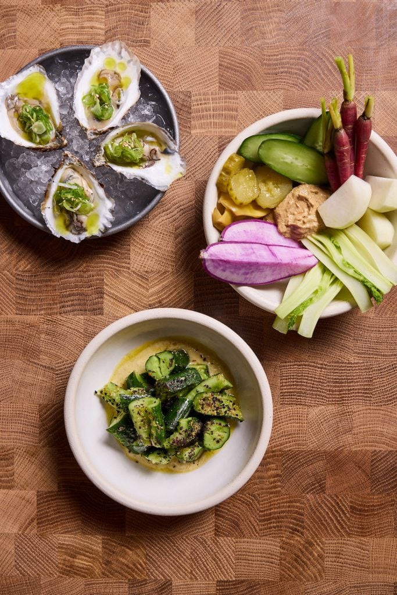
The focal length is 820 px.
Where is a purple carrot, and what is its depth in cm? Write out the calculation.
Location: (348, 103)
Opposite edges: (349, 53), (353, 172)
Size in pixels = sqrt((353 - 349)^2 + (172 - 53)^2) = 119 px
Real size: about 9.2 cm
Distance = focal length * real size / size in pixels = 820 * 9.2 / 119 = 63.4 cm
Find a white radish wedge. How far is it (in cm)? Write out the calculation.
Location: (346, 203)
Opposite edges: (325, 224), (367, 182)
Size in pixels = sqrt((367 - 325)^2 + (224 - 182)^2) = 59 px
Real size: about 4.6 cm
Distance = focal length * real size / size in pixels = 820 * 4.6 / 59 = 63.9 cm
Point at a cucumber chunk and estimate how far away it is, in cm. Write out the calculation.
Location: (294, 160)
Opposite edges: (259, 146), (327, 177)
Size in pixels = sqrt((327 - 259)^2 + (177 - 146)^2) = 75 px
Real size: about 5.9 cm
Distance = focal length * real size / size in pixels = 820 * 5.9 / 75 = 64.5 cm
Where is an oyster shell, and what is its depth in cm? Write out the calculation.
Location: (114, 91)
Opposite edges: (89, 138), (123, 43)
Size in pixels = sqrt((123 - 89)^2 + (138 - 43)^2) = 101 px
Real size: about 8.5 cm
Distance = focal length * real size / size in pixels = 820 * 8.5 / 101 = 69.0 cm
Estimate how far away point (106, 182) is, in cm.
70.6
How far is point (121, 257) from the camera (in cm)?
73.0
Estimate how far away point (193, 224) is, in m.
0.73
